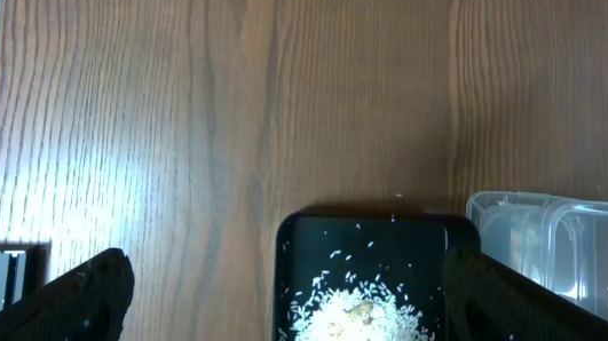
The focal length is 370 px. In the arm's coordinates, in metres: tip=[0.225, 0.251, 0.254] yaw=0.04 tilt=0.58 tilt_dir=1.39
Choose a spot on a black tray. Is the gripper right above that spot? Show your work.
Black tray: pixel (412, 239)
Where the gripper would land: (244, 201)
Offset right in the picture ≈ 0.169 m
Offset up in the picture ≈ -0.038 m
Picture right, in the arm's axes = (cos(yaw), sin(yaw)) = (cos(0.04), sin(0.04)) = (0.999, 0.040)
Picture up, in the arm's axes = (-sin(yaw), cos(yaw)) = (-0.040, 0.999)
Move = offset right × picture right + offset up × picture up = 0.169 × (0.999, 0.040) + (-0.038) × (-0.040, 0.999) = (0.170, -0.031) m
Target = tip + move = (0.225, 0.251) + (0.170, -0.031) = (0.395, 0.220) m
Length of the move = √(0.170² + (-0.031)²) = 0.173 m
Lined up (within 0.02 m)? 0.173 ≥ 0.02, so no
